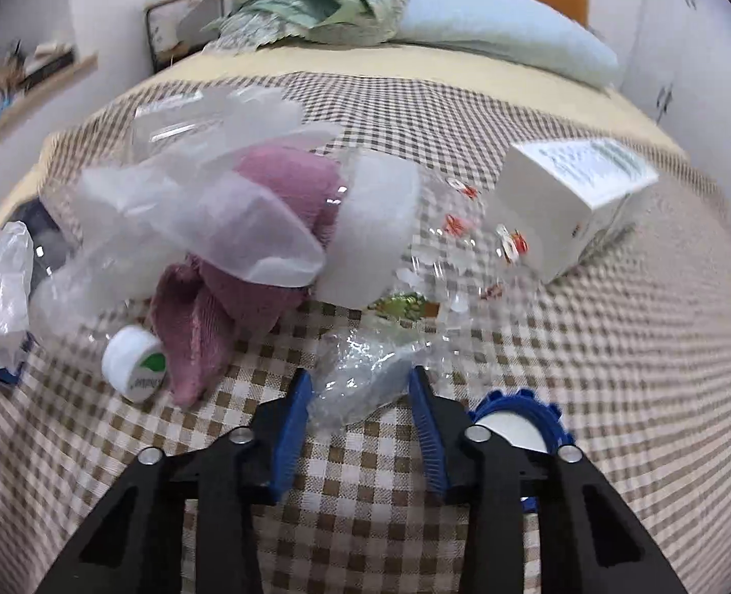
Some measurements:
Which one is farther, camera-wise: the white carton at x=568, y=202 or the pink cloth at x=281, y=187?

white carton

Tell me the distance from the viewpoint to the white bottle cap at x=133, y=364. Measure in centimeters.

10.1

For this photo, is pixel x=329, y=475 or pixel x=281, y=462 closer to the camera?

pixel x=281, y=462

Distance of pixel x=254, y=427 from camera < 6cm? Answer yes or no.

no

